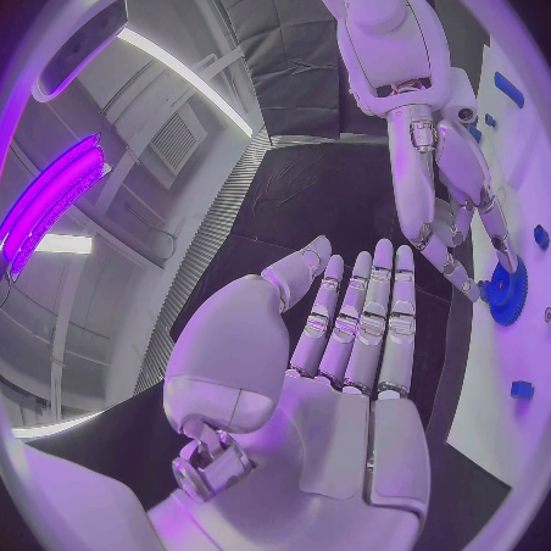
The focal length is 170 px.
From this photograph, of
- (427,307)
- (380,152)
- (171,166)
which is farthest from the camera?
(171,166)

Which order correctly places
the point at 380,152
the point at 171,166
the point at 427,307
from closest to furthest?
1. the point at 427,307
2. the point at 380,152
3. the point at 171,166

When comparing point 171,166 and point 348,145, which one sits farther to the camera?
point 171,166

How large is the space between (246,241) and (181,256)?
77.7 cm

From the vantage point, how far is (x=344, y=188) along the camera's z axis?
34.12 inches

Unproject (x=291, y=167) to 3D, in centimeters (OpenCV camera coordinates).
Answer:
(12.1, -65.8, 117.7)

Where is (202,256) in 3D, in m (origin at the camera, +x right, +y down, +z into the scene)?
(-0.557, -0.118, 1.221)

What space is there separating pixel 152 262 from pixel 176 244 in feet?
0.877

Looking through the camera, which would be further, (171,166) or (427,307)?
(171,166)

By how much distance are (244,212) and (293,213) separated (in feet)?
1.359

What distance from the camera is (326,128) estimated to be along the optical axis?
1074 millimetres

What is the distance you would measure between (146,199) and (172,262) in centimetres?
76.0

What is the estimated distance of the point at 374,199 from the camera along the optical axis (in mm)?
747

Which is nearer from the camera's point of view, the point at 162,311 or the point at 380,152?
the point at 380,152

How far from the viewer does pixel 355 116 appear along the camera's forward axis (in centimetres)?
89.6

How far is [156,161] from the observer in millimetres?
1481

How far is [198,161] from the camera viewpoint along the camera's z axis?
184.1cm

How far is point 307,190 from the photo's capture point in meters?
0.986

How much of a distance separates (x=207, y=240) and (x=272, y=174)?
2.182 ft

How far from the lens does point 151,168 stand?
4.800ft

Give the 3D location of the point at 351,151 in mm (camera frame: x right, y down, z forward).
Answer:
(522, -693, 974)

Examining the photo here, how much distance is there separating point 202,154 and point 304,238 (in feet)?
6.190

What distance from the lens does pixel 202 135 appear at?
72.95 inches
